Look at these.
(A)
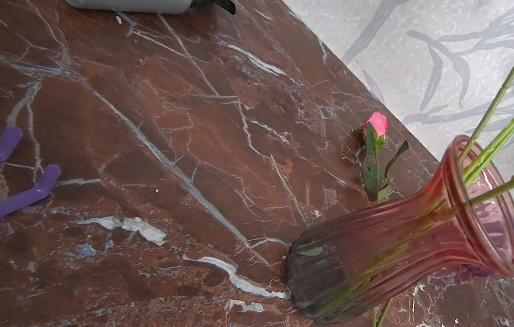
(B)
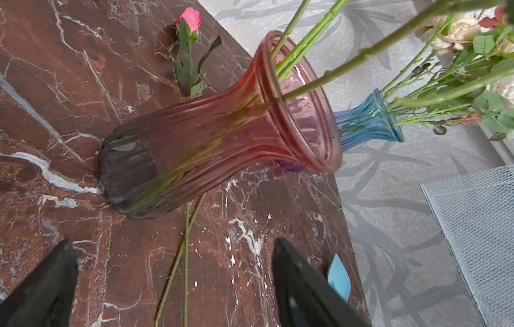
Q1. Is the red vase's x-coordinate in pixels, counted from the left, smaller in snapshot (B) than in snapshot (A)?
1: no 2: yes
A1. 2: yes

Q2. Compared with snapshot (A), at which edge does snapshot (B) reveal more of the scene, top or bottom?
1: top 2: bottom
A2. 2: bottom

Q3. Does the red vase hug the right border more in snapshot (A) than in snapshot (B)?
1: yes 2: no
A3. 1: yes

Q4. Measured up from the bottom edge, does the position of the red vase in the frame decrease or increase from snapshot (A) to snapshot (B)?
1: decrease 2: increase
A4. 2: increase

